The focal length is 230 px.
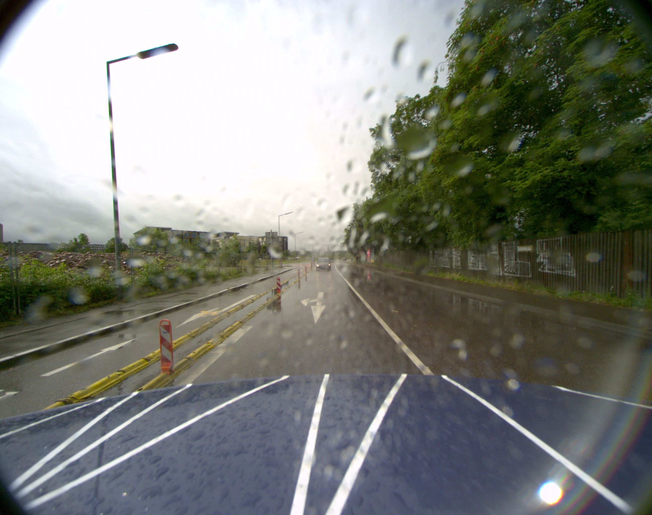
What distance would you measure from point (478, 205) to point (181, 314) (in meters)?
11.6

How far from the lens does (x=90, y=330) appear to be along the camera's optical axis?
563 cm

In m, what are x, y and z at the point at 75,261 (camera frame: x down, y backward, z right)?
(0.14, -17.44, -19.18)

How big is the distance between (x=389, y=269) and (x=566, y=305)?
18.1m

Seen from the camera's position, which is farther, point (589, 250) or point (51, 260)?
point (51, 260)

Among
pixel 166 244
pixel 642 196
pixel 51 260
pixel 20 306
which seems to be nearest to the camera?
pixel 20 306

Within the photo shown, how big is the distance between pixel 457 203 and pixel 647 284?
5.23 m

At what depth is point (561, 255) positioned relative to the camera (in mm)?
7887

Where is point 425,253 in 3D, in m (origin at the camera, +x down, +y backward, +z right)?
(-0.55, -18.33, 7.84)

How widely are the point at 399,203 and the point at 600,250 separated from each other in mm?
9730

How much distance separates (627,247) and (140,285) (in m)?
16.7

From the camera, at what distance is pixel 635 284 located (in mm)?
6105

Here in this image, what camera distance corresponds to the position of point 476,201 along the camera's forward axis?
919cm

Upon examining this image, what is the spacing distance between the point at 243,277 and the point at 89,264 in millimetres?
10489

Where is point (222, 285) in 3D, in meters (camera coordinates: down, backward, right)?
(1.59, -14.48, -6.65)

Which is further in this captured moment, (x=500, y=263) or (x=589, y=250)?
(x=500, y=263)

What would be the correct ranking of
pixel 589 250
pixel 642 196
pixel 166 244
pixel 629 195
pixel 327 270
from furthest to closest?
pixel 166 244 > pixel 327 270 > pixel 629 195 > pixel 642 196 > pixel 589 250

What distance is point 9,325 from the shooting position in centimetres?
546

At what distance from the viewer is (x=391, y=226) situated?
1627cm

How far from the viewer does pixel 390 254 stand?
93.8 ft

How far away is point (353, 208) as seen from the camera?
4940cm

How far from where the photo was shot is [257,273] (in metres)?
23.6

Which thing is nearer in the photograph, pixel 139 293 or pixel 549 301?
pixel 549 301
